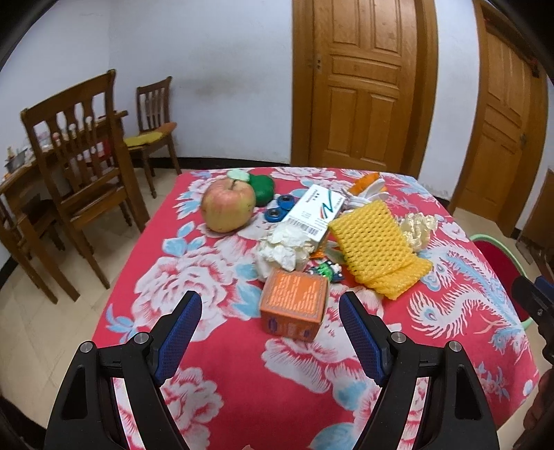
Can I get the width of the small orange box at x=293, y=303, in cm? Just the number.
5.0
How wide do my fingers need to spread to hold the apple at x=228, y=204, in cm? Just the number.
6.6
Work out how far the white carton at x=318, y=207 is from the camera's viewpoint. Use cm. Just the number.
25.7
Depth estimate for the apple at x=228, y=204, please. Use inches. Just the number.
9.9
